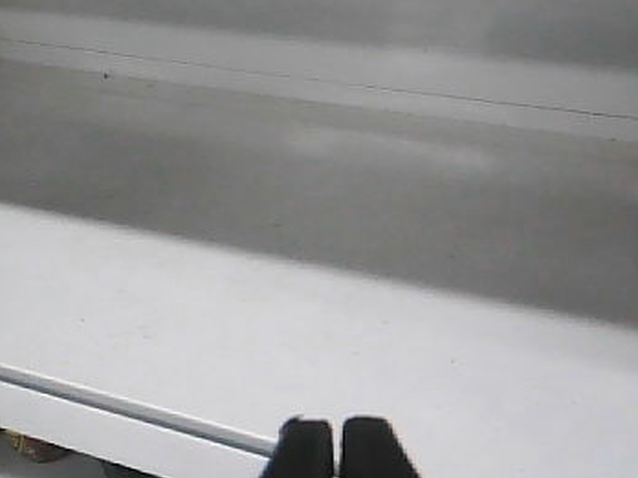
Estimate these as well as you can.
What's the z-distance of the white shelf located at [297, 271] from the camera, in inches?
21.5in

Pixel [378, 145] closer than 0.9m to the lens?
yes

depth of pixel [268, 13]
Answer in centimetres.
71.7cm

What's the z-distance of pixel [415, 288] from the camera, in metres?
0.524m

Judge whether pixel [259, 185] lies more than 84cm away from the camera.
no

